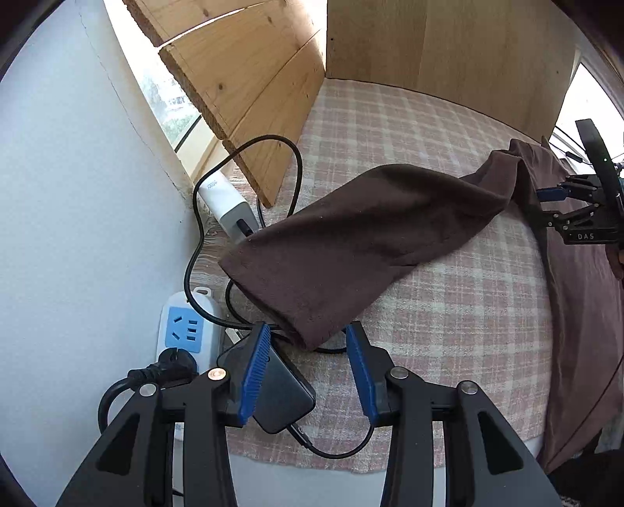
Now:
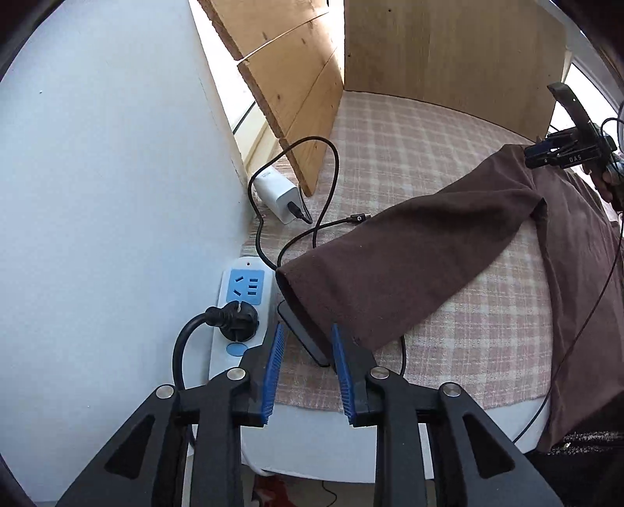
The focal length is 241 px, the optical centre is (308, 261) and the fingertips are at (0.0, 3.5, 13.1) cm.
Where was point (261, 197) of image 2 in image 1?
[210, 209]
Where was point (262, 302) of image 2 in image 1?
[202, 350]
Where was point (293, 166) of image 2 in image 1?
[245, 173]
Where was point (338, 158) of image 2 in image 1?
[302, 160]
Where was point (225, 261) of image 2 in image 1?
[164, 297]
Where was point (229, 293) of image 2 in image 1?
[168, 337]
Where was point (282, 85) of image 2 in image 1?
[228, 74]
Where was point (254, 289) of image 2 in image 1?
[194, 334]
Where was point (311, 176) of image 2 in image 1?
[271, 183]
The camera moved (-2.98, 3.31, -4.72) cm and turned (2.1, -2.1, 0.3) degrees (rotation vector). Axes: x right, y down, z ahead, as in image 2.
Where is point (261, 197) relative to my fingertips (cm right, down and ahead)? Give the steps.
Match in image 1: (210, 209)
Lens distortion: too large to triangulate
Depth ≈ 23.3 cm
Right of the camera ≈ -4.8 cm
Down from the camera ≈ -6.5 cm
From the fingertips = (right, down, depth) − fingertips = (-4.8, -6.5, 23.3) − (0.0, 3.5, 13.1) = (-4.8, -10.0, 10.2) cm
Between the fingers? no
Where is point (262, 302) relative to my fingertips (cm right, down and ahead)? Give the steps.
Match in image 1: (202, 350)
Lens distortion: too large to triangulate
Depth ≈ 19.5 cm
Right of the camera ≈ -3.9 cm
Down from the camera ≈ 3.5 cm
From the fingertips = (right, down, depth) − fingertips = (-3.9, 3.5, 19.5) − (0.0, 3.5, 13.1) = (-3.9, 0.0, 6.4) cm
Between the fingers? no
